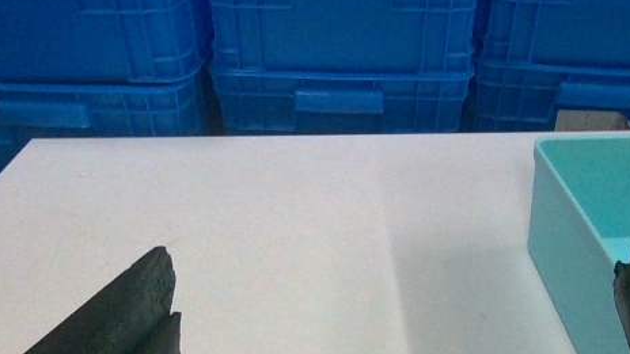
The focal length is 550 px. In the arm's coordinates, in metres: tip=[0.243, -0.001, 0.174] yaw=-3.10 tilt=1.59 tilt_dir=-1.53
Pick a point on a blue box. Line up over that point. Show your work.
Blue box: pixel (566, 240)
Spot straight below the gripper: below the image
Gap right in the image ≈ 0.133 m
Gap up in the image ≈ 0.205 m
Image right, in the arm's axes = (cos(yaw), sin(yaw)) = (cos(-3.10), sin(-3.10)) = (-0.999, -0.042)
Image up, in the arm's axes = (-sin(yaw), cos(yaw)) = (0.042, -0.999)
Move = gap right · image right + gap up · image up = 0.133 · (-0.999, -0.042) + 0.205 · (0.042, -0.999) = (-0.124, -0.210) m
Goal = tip + move = (0.243, -0.001) + (-0.124, -0.210) = (0.119, -0.211) m
Length of the move = √((-0.124)² + (-0.210)²) = 0.244 m
Already lined up (within 0.02 m)? 0.244 ≥ 0.02, so no
